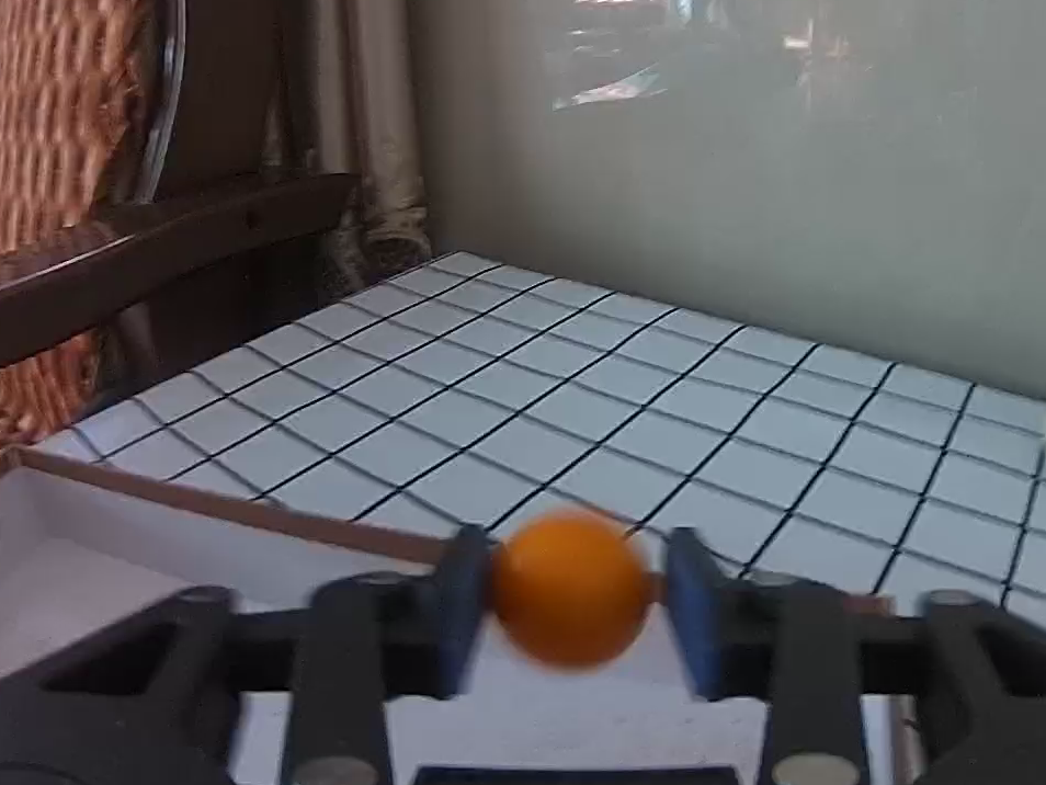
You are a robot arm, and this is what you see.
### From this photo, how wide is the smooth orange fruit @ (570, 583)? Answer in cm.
approximately 2.5 cm

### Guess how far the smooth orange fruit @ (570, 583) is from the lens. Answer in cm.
approximately 12.8 cm

